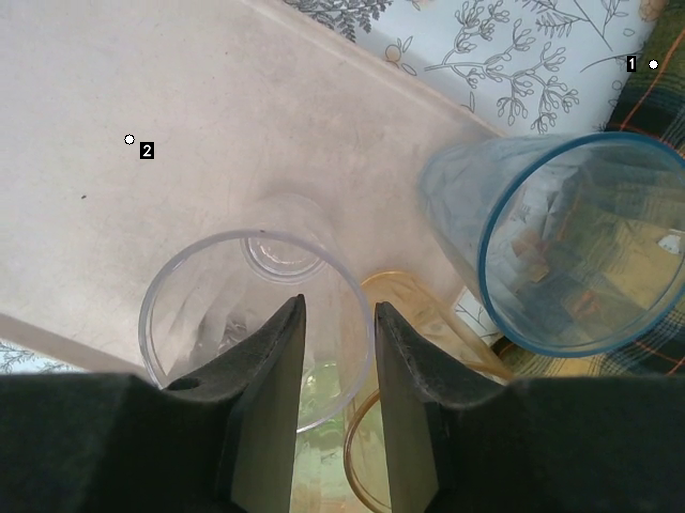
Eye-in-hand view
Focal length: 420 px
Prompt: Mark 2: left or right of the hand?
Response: left

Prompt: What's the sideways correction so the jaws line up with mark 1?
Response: right: 18.3 cm

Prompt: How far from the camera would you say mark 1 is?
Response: 24.6 cm

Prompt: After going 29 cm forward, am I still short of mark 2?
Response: nope

